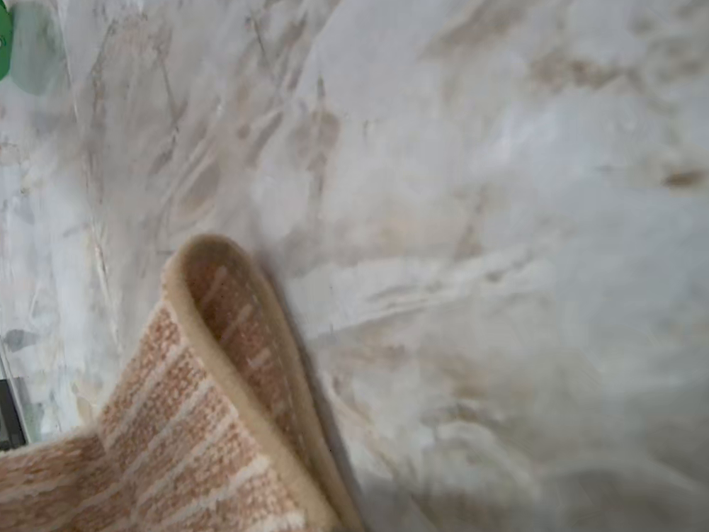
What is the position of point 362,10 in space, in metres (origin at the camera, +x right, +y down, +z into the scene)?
(0.001, -0.048, 0.099)

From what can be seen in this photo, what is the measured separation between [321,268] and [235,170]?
0.149 feet

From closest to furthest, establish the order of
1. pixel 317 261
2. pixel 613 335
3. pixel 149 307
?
pixel 613 335 → pixel 317 261 → pixel 149 307

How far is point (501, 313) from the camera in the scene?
0.076 meters

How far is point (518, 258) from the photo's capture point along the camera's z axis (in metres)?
0.074

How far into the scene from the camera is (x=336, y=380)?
0.103 meters

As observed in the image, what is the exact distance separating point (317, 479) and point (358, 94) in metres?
0.080

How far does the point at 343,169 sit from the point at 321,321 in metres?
0.031

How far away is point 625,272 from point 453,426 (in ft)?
0.117

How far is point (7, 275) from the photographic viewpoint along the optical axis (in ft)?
1.345

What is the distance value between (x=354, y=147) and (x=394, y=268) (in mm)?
26

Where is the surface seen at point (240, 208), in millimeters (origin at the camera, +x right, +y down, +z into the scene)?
(-32, -14, 131)

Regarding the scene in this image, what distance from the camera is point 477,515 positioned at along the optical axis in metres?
0.077

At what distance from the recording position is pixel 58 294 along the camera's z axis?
27.6cm

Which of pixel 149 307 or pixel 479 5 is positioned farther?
pixel 149 307

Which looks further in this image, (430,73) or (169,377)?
(169,377)

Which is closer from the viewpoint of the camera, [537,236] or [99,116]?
[537,236]

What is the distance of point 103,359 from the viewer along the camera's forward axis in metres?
0.216

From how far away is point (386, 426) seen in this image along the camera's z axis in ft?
0.303

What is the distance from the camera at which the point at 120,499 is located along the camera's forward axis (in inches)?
6.03

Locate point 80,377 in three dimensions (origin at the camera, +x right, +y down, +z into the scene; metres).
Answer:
(-0.144, 0.055, 0.243)

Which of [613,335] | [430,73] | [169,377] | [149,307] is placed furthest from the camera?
[149,307]

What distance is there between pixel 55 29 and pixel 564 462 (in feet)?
1.090
